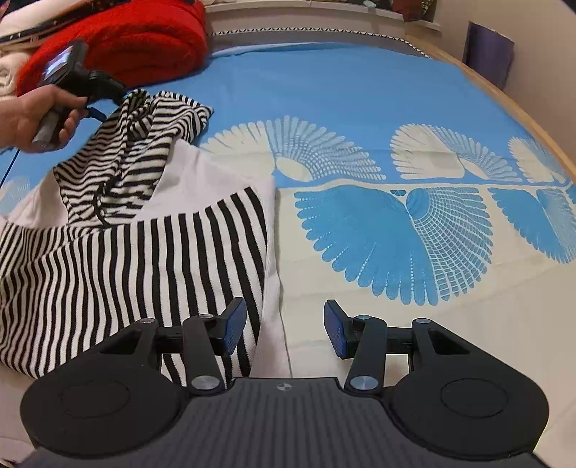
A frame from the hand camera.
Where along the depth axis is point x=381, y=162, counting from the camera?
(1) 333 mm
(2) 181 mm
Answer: 1
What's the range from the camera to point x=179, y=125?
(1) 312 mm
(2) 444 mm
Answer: 1
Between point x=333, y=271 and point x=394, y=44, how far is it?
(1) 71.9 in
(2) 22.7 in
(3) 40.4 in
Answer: 3
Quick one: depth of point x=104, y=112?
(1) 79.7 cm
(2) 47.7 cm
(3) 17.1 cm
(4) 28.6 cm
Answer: 2
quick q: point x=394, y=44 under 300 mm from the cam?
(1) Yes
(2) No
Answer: 2
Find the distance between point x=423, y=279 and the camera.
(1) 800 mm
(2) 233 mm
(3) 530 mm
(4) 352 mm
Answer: 2
